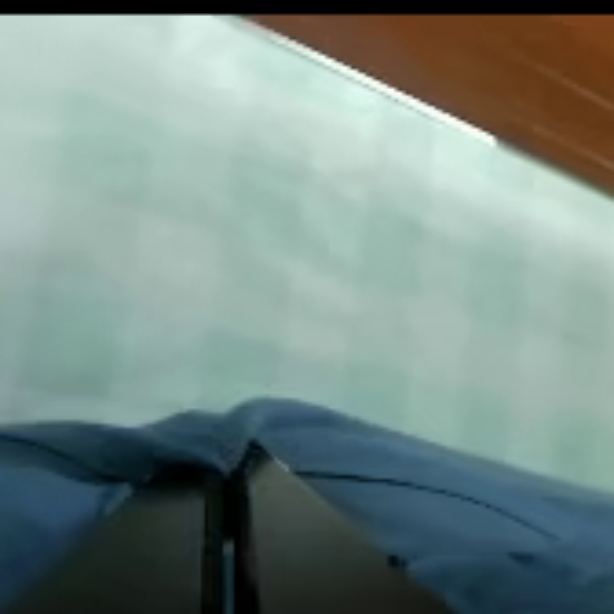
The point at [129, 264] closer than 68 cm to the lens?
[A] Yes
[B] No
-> [A]
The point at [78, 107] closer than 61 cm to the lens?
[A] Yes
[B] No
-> [A]
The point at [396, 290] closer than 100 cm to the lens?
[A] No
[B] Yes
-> [B]
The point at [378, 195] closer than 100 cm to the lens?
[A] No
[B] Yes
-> [B]
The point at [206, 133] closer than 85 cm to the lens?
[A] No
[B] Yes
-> [B]
